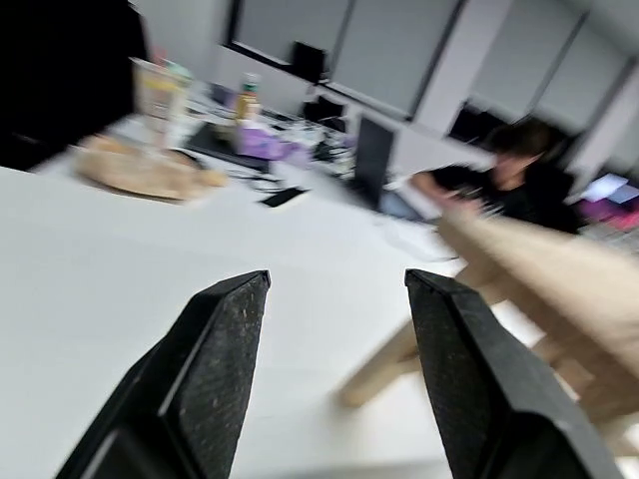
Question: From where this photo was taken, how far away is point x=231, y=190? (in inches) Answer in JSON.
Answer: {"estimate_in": 27.6}

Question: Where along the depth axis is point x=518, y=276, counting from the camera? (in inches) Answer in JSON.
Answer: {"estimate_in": 6.2}

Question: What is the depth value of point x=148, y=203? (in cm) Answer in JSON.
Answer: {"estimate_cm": 52.4}

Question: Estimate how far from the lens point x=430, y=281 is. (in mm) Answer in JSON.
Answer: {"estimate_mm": 82}

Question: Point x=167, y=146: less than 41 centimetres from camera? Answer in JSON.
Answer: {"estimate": false}

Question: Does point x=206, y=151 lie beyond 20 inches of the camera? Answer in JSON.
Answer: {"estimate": true}

